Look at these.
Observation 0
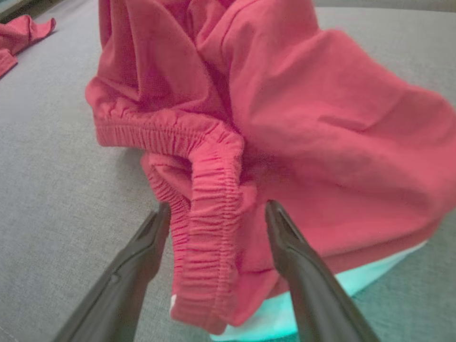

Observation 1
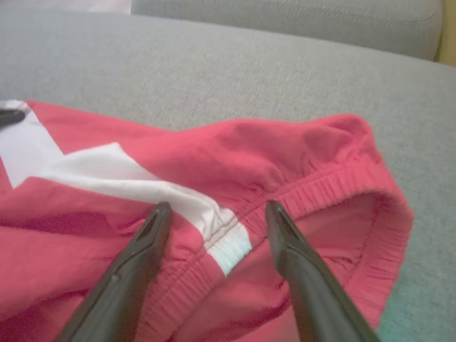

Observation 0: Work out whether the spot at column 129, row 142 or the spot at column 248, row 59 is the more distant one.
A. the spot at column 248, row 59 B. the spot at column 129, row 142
B. the spot at column 129, row 142
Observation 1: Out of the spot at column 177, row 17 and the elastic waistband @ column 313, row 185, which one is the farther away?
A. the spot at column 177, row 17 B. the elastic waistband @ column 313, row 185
A. the spot at column 177, row 17
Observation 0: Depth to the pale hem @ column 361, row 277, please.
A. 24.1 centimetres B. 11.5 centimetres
B. 11.5 centimetres
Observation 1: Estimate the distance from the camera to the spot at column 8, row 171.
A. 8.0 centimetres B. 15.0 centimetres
B. 15.0 centimetres
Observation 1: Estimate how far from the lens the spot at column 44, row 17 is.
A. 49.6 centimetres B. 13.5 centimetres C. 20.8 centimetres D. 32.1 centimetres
D. 32.1 centimetres
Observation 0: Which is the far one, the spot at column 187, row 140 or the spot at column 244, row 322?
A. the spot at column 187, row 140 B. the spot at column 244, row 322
A. the spot at column 187, row 140
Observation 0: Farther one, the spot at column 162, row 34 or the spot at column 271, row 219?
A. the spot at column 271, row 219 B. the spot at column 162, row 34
B. the spot at column 162, row 34
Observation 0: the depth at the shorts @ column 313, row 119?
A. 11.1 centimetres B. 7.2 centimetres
A. 11.1 centimetres
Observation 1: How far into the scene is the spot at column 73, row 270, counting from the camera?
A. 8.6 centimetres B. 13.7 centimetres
A. 8.6 centimetres
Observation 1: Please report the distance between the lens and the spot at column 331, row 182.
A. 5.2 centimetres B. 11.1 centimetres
B. 11.1 centimetres
